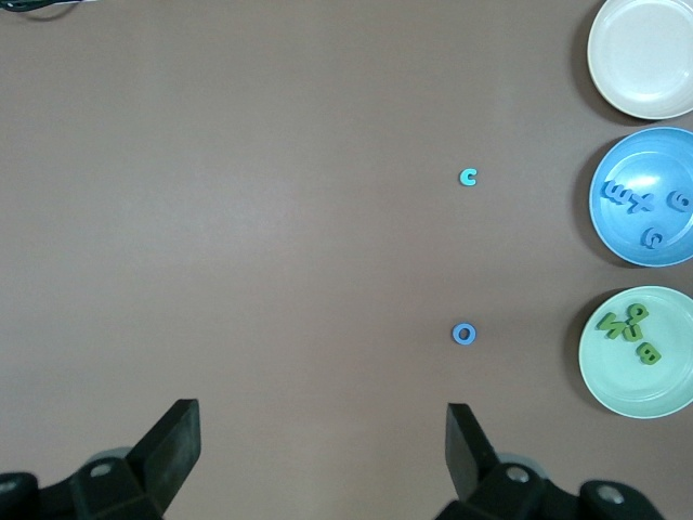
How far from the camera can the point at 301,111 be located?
2.042 feet

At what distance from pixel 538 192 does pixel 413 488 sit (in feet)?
1.632

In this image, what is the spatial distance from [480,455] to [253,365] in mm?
578

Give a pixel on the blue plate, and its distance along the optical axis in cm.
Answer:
[612,233], 61.4 cm

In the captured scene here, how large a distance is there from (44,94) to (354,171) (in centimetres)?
48.4

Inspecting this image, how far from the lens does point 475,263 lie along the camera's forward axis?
2.075ft

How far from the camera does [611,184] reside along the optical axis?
607 mm

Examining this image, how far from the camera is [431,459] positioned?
65.7 cm

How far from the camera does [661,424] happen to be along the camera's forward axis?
2.108 feet

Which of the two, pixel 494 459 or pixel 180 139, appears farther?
pixel 180 139

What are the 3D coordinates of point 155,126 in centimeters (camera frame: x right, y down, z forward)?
(-29.4, -20.9, 62.9)

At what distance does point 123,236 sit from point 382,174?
1.337 ft

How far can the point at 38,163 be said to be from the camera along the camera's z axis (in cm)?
63.8

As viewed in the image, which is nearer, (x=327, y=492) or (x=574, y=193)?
(x=574, y=193)

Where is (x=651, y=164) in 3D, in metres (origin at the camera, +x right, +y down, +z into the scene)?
(0.440, -0.147, 0.608)

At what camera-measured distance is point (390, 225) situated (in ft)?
2.072

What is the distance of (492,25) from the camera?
60.8cm

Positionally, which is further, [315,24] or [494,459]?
[315,24]
